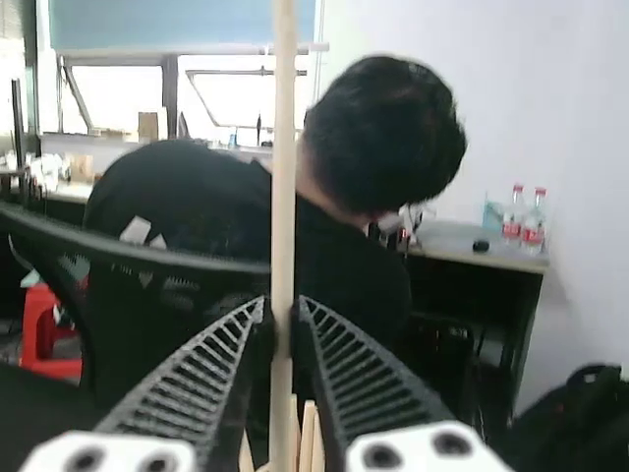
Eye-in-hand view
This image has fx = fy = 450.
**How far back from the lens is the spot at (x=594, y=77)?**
approx. 1.04m

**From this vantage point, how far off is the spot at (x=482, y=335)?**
approx. 1.09m

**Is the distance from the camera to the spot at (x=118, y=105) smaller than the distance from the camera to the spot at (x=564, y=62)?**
no

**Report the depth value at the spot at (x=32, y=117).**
approx. 1.93m

